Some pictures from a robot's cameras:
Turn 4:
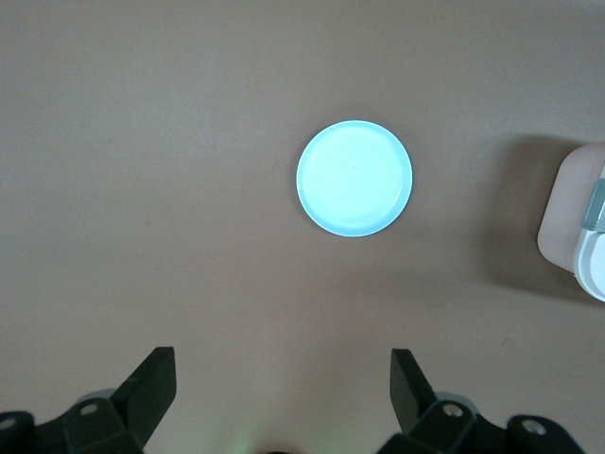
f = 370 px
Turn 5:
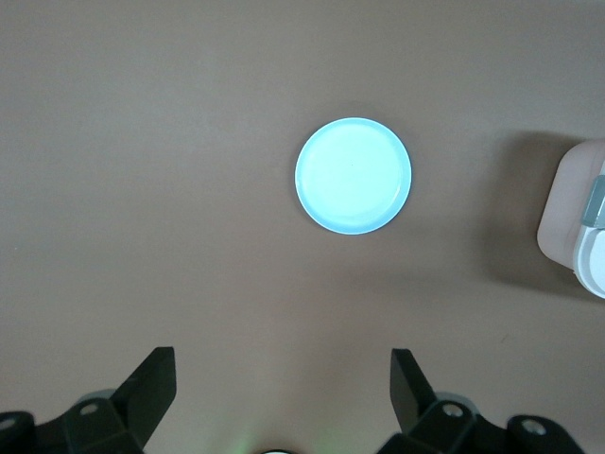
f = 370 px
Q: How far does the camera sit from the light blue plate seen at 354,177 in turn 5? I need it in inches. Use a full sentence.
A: In camera coordinates, the light blue plate seen at 354,177 in turn 5 has a depth of 23.6 inches.
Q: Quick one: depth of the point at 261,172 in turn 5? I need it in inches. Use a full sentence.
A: The point at 261,172 in turn 5 lies at roughly 24.0 inches from the camera.
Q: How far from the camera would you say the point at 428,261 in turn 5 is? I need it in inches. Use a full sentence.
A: The distance between the camera and the point at 428,261 in turn 5 comes out to 24.7 inches.
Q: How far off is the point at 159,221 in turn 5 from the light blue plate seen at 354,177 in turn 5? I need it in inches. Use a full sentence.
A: distance from the light blue plate seen at 354,177 in turn 5 to the point at 159,221 in turn 5 is roughly 13.4 inches
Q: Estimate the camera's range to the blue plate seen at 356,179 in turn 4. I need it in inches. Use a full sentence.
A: The blue plate seen at 356,179 in turn 4 has a depth from the camera of 23.7 inches.
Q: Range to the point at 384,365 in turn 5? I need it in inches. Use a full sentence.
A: The depth of the point at 384,365 in turn 5 is 26.0 inches.
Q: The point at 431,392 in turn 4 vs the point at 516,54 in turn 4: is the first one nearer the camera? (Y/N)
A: Y
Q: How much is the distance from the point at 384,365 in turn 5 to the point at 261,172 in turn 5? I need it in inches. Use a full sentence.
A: As the crow flies, the point at 384,365 in turn 5 to the point at 261,172 in turn 5 is 16.0 inches.
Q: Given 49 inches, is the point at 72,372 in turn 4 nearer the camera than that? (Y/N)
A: Y
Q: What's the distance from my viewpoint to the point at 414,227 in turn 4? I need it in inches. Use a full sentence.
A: The point at 414,227 in turn 4 has a depth from the camera of 24.3 inches.
